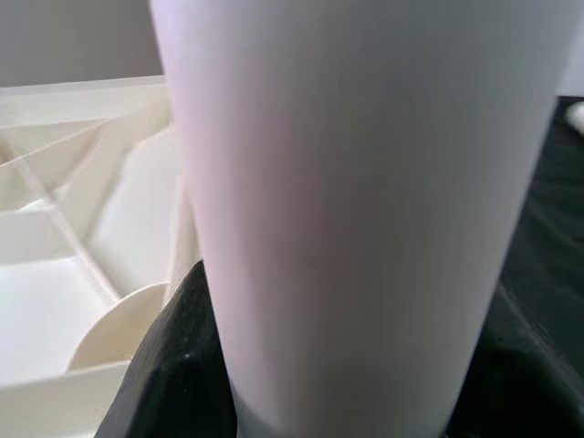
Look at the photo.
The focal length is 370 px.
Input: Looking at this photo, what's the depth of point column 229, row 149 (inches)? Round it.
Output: 2 inches
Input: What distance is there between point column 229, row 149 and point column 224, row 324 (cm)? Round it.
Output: 3 centimetres
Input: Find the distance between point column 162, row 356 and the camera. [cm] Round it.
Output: 6 centimetres
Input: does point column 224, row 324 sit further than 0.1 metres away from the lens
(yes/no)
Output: no
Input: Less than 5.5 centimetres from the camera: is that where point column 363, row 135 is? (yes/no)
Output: yes
